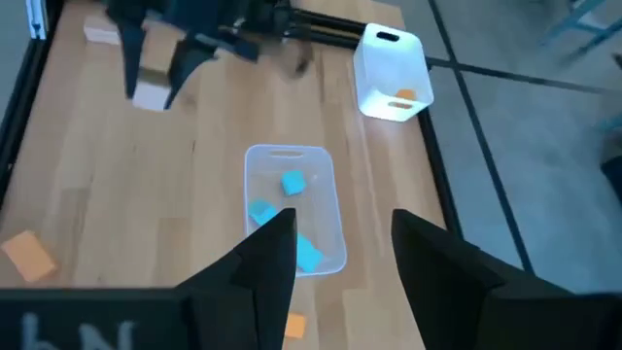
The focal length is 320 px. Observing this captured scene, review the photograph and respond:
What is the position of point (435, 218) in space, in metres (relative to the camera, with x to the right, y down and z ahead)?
(0.252, 0.091, 0.630)

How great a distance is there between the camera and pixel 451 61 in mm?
2337

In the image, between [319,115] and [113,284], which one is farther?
[319,115]

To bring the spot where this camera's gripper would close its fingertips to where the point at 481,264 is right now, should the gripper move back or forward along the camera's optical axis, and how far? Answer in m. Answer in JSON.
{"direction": "back", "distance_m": 0.043}

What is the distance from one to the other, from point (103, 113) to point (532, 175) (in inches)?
96.05

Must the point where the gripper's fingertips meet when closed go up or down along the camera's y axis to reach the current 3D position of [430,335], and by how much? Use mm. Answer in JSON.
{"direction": "down", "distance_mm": 23}

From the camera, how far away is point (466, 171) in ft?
6.30

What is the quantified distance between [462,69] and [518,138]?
645mm

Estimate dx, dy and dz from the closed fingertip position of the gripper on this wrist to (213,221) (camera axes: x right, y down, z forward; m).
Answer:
(-0.163, 0.057, 0.380)

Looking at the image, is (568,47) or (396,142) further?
(568,47)

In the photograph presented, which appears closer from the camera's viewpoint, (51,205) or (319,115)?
(51,205)

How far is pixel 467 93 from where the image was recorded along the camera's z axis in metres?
2.23

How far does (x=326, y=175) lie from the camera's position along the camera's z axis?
1.737ft

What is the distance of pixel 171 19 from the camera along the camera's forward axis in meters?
0.29

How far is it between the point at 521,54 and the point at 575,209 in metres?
1.40

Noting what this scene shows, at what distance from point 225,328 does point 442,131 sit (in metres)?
2.14

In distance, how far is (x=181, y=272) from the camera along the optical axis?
44.7 centimetres

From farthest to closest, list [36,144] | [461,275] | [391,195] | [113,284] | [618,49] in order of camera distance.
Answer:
[618,49], [391,195], [36,144], [113,284], [461,275]

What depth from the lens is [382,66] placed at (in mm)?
746

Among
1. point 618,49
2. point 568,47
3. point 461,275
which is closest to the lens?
point 461,275

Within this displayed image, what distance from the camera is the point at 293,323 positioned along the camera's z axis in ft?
1.50

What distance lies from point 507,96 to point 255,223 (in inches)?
100.30

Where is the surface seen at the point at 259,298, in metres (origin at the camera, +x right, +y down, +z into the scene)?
(-0.011, 0.027, 0.067)

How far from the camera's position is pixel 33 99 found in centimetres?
47.9

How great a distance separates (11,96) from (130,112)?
159 mm

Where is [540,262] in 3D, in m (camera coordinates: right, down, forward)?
(1.348, 0.528, 1.818)

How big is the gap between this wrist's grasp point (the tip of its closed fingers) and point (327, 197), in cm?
43.1
